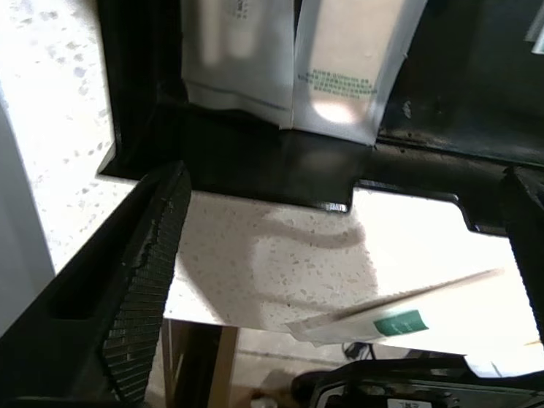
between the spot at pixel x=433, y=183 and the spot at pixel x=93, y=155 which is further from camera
The spot at pixel x=93, y=155.
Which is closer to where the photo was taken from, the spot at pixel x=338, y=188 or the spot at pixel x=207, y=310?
The spot at pixel x=338, y=188.
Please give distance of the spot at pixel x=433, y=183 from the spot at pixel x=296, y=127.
5.7 cm.
